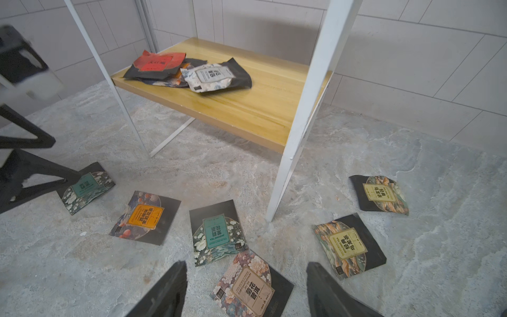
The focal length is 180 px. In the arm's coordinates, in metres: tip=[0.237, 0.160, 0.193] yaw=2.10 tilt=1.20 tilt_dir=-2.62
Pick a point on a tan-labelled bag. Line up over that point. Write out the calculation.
Tan-labelled bag: at (252, 285)
Spot straight below the gripper: (245, 311)
Gap right in the image: about 0.010 m
Gap up in the image: about 0.027 m
Image right, in the arm's axes = (cos(yaw), sin(yaw)) = (cos(2.10), sin(2.10)) = (-0.505, 0.863)
Image up, in the arm's axes = (-sin(yaw), cos(yaw)) = (-0.863, -0.505)
Move = gap right * image right + gap up * image up = 0.010 * (-0.505, 0.863) + 0.027 * (-0.863, -0.505) = (-0.028, -0.005) m
Goal = tip + move = (0.237, 0.160) + (-0.028, -0.005) = (0.209, 0.155) m
Length of the move = sqrt((-0.028)^2 + (-0.005)^2) = 0.028 m
Lined up before moving (within 0.02 m)? 0.028 >= 0.02, so no
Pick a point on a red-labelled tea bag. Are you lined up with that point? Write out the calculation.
Red-labelled tea bag: at (159, 64)
Spot straight below the gripper: (245, 311)
Gap right in the image: about -0.138 m
Gap up in the image: about 0.274 m
Image right, in the arm's axes = (cos(yaw), sin(yaw)) = (cos(2.10), sin(2.10)) = (-0.505, 0.863)
Image up, in the arm's axes = (-sin(yaw), cos(yaw)) = (-0.863, -0.505)
Move = gap right * image right + gap up * image up = -0.138 * (-0.505, 0.863) + 0.274 * (-0.863, -0.505) = (-0.167, -0.257) m
Goal = tip + move = (0.237, 0.160) + (-0.167, -0.257) = (0.070, -0.097) m
Length of the move = sqrt((-0.167)^2 + (-0.257)^2) = 0.306 m
Lined up (within 0.02 m)? 0.306 >= 0.02, so no
